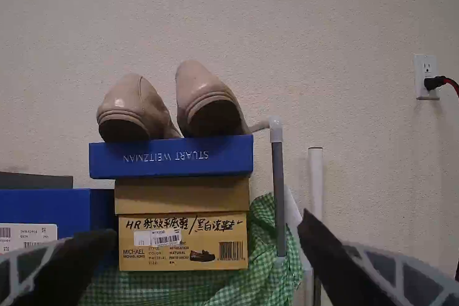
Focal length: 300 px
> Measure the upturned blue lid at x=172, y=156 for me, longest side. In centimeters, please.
16.7 cm
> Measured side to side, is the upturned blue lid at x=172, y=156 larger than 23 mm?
yes
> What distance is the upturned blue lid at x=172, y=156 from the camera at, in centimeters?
29.6 cm
